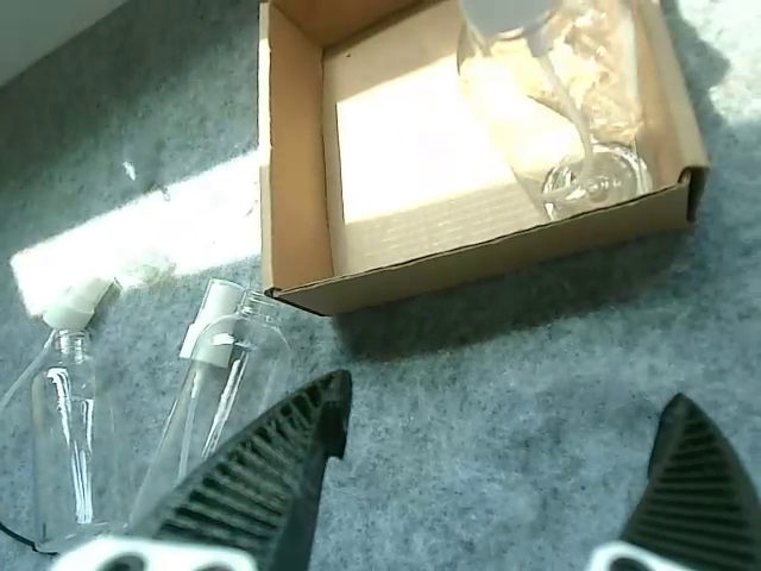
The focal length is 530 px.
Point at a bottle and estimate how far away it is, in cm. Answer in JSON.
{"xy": [568, 127], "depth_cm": 20.7}
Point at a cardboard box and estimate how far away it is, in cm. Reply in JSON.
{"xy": [392, 201], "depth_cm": 23.8}
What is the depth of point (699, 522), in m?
0.083
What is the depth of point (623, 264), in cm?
18.5
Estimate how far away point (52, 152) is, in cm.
40.9
